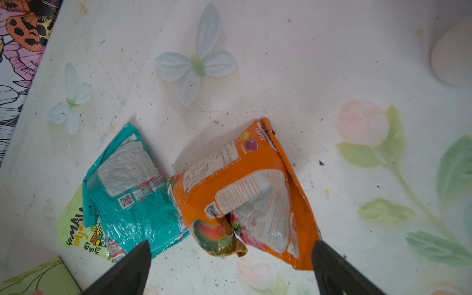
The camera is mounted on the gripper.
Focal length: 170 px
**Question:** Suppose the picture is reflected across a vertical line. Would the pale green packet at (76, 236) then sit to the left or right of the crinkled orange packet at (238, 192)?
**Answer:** right

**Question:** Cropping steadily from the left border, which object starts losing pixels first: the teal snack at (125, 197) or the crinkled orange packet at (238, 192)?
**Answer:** the teal snack

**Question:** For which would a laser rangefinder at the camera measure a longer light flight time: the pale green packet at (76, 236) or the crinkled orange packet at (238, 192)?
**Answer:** the pale green packet

